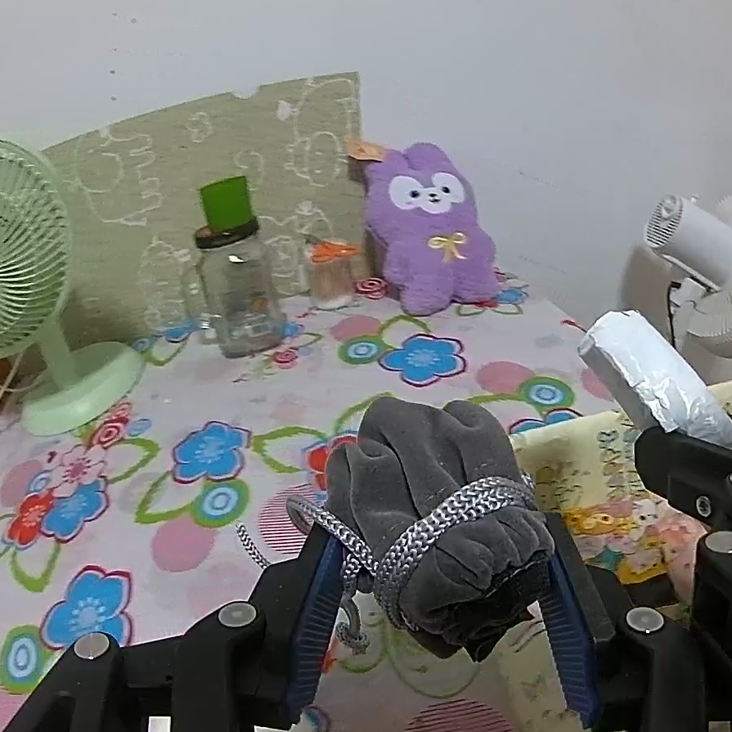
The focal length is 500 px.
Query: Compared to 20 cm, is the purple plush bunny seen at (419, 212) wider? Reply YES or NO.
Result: NO
